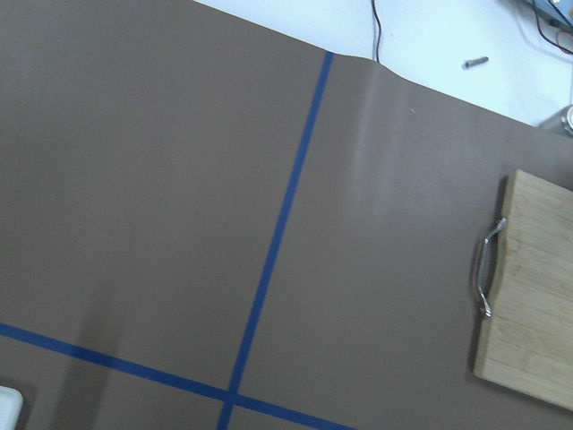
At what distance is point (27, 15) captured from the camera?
1.424 feet

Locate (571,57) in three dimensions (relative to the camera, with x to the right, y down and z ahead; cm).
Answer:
(47.0, -26.4, 68.3)

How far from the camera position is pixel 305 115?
18.44 inches

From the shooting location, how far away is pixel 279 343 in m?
0.415

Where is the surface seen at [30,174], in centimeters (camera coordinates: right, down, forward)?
(-24.9, -4.2, 40.5)

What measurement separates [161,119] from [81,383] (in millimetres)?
267

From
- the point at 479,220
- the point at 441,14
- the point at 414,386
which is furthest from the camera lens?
the point at 441,14

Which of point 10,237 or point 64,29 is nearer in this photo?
point 10,237

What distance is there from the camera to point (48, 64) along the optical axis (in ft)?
1.406

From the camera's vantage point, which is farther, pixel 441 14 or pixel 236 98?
pixel 441 14

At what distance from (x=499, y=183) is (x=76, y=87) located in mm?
479

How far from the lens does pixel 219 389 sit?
397 mm

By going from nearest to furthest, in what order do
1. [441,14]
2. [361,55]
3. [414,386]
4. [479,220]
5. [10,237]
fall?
1. [10,237]
2. [414,386]
3. [479,220]
4. [361,55]
5. [441,14]

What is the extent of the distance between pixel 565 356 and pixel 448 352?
132mm

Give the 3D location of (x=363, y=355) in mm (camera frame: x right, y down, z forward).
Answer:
(78, 141, 427)

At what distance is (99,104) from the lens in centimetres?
43.0

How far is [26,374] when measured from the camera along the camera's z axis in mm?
371

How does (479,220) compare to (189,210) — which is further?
(479,220)

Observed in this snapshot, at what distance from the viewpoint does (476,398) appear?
44.0 cm

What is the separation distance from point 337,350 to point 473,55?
0.509 metres

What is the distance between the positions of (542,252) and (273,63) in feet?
1.214

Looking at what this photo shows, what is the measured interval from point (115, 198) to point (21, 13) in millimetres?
223

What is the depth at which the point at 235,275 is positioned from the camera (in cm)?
42.1
